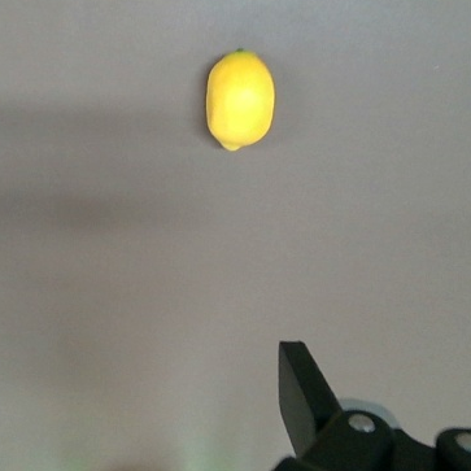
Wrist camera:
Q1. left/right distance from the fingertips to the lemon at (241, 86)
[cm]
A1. right by 7.9 centimetres

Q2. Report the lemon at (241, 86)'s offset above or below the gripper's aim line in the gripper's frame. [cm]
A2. up by 9.9 centimetres

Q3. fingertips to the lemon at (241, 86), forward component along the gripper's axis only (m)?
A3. 0.282 metres

